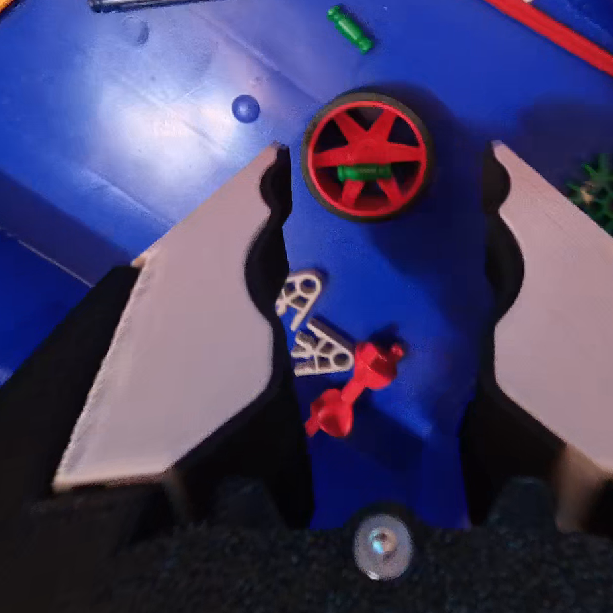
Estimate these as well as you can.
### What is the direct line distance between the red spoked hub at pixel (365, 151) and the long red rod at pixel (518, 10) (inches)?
2.6 in

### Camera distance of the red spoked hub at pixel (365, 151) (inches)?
6.2 in

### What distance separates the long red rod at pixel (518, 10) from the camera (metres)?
0.142 m

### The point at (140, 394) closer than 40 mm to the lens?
No

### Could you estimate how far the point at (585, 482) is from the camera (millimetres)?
63 mm

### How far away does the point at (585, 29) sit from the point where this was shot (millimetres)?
145 mm

